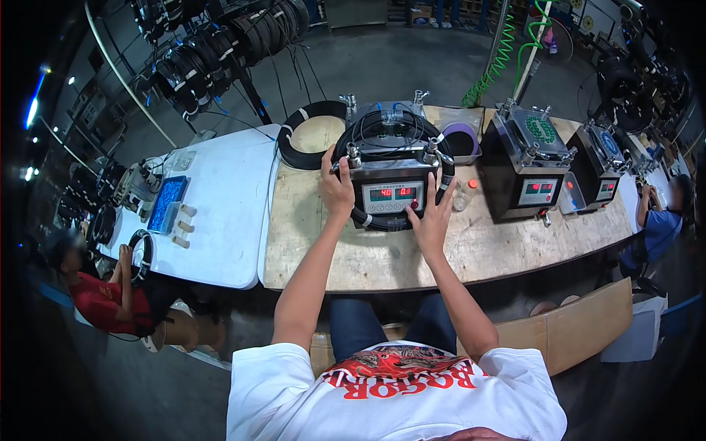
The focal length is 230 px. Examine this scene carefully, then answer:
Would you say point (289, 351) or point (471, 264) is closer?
point (289, 351)

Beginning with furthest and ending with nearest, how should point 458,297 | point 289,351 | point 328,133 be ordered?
1. point 328,133
2. point 458,297
3. point 289,351

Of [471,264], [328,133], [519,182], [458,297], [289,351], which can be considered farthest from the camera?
[328,133]

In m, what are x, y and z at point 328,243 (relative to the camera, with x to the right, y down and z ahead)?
(-0.081, 0.077, 0.452)

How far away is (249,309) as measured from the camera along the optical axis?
126.6 cm

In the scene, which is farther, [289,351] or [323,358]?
[323,358]

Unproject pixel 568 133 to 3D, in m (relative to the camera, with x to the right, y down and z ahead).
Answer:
(1.057, -0.384, 0.793)

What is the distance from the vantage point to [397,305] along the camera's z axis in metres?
1.171

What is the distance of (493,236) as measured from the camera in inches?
25.30

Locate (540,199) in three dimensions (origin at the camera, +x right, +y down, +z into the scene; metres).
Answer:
(0.536, -0.021, 0.553)

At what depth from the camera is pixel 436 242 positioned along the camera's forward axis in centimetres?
48.5

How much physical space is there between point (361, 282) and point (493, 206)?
0.489 metres

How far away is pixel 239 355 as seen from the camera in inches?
9.73

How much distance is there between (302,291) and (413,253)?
0.377 m

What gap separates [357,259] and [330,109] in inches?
24.78

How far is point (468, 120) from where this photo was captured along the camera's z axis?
2.250 ft

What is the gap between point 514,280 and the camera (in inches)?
44.57

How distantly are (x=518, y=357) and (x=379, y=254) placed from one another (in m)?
0.471

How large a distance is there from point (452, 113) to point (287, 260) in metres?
0.706

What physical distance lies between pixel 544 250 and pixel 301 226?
0.840 m

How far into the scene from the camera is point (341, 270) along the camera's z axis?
0.637 metres

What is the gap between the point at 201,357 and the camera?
1.101 m

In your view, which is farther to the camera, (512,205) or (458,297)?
(512,205)
